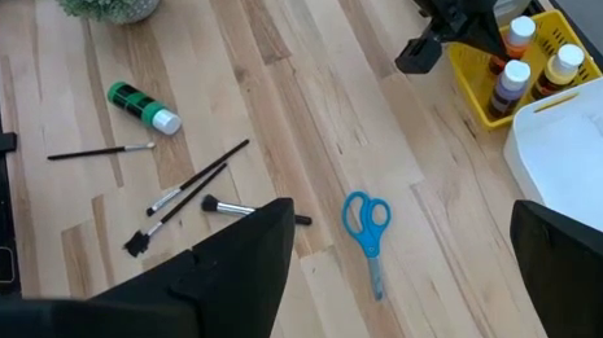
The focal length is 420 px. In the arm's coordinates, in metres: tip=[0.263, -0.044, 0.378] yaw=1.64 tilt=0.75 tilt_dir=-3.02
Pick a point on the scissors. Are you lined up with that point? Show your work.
Scissors: pixel (366, 235)
Going straight down, the gripper lands at: (392, 292)
Offset right in the picture ≈ -0.029 m
Offset up in the picture ≈ 0.063 m
Picture right, in the arm's axes = (cos(yaw), sin(yaw)) = (cos(1.64), sin(1.64)) = (-0.069, 0.998)
Picture up, in the arm's axes = (-sin(yaw), cos(yaw)) = (-0.998, -0.069)
Move = offset right × picture right + offset up × picture up = -0.029 × (-0.069, 0.998) + 0.063 × (-0.998, -0.069) = (-0.061, -0.033) m
Target = tip + move = (0.263, -0.044) + (-0.061, -0.033) = (0.202, -0.077) m
Length of the move = √((-0.061)² + (-0.033)²) = 0.069 m
Lined up (within 0.02 m)? 0.069 ≥ 0.02, so no
